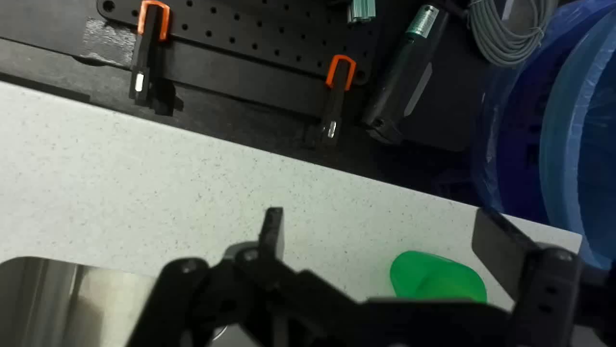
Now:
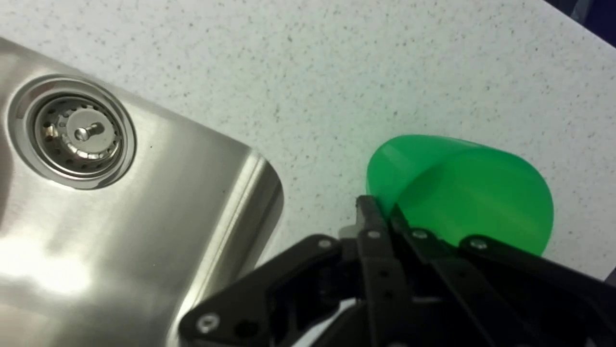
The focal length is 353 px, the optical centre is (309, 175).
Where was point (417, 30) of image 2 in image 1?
[406, 232]
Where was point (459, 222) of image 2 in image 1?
hidden
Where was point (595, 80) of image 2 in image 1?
hidden
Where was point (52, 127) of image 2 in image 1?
hidden
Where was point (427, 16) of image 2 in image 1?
[409, 225]
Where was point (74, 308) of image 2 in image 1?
out of view
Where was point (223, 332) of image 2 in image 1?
on the gripper
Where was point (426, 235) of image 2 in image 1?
on the gripper
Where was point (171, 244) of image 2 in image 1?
out of view
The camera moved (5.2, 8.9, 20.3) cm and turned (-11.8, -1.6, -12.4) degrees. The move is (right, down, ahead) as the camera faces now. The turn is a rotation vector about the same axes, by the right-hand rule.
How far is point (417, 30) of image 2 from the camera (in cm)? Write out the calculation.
In image 1: (406, 232)
Lens distortion: small
Corrected for the turn = (406, 232) rotated by (11.8, 1.6, 12.4) degrees = (408, 180)
Disparity in y = 180 - 30 = 150 px
Pixels from centre = 180 - 175 = 5 px
Depth = (focal length * move down - pixels from centre * move ahead) / disparity = (353 * 8.9 - 5 * 20.3) / 150 = (3141.7 - 101.5) / 150 = 3040.2 / 150 = 20.3 cm
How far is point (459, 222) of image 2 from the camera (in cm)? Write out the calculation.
In image 1: hidden, so can't triangulate
Estimated depth ~ 20.3 cm
